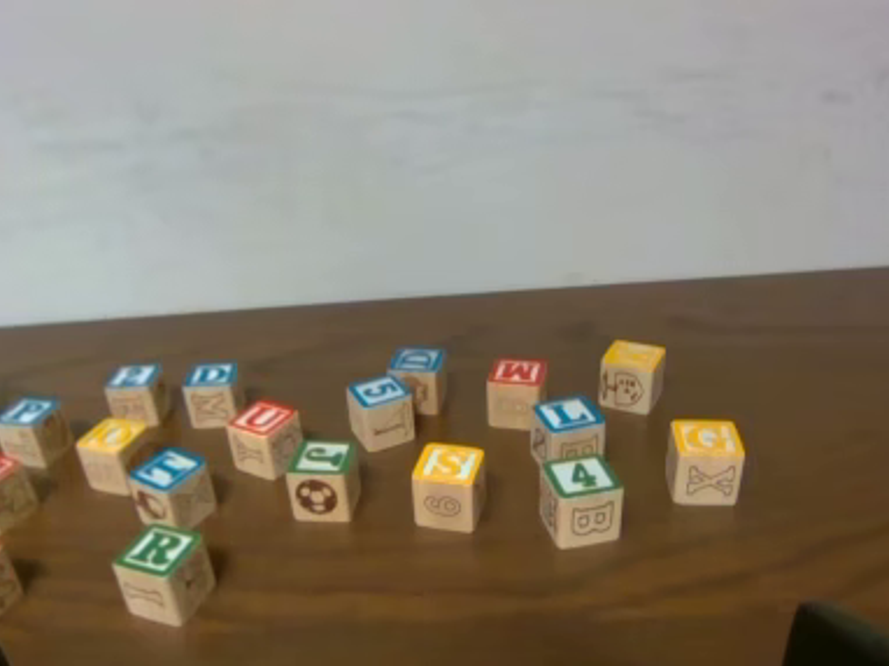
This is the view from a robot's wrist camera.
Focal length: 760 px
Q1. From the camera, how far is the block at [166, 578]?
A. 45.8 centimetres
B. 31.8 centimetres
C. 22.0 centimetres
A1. B. 31.8 centimetres

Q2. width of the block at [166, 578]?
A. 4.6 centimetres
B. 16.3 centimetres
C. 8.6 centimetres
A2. A. 4.6 centimetres

